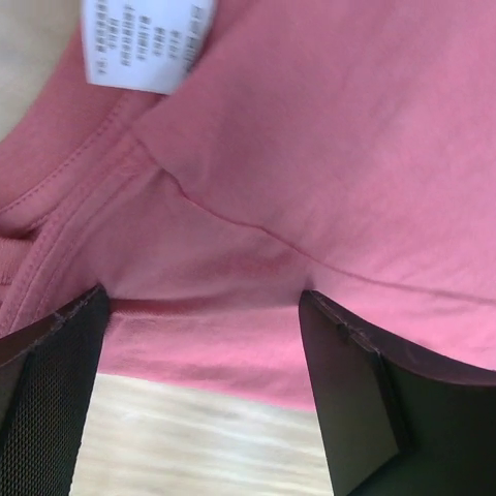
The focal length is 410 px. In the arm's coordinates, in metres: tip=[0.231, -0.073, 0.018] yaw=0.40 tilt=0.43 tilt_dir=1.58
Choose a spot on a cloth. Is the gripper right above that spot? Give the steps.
Cloth: at (345, 150)
Where the gripper would land: (204, 295)
Gap right in the image ≈ 0.048 m
Gap up in the image ≈ 0.052 m
Image right, in the arm's axes = (cos(yaw), sin(yaw)) = (cos(0.40), sin(0.40)) = (0.921, 0.389)
Image up, in the arm's axes = (-sin(yaw), cos(yaw)) = (-0.389, 0.921)
Move = gap right × image right + gap up × image up = 0.048 × (0.921, 0.389) + 0.052 × (-0.389, 0.921) = (0.024, 0.067) m
Target = tip + move = (0.231, -0.073) + (0.024, 0.067) = (0.255, -0.006) m
Length of the move = √(0.024² + 0.067²) = 0.071 m
Lined up (within 0.02 m)? 0.071 ≥ 0.02, so no
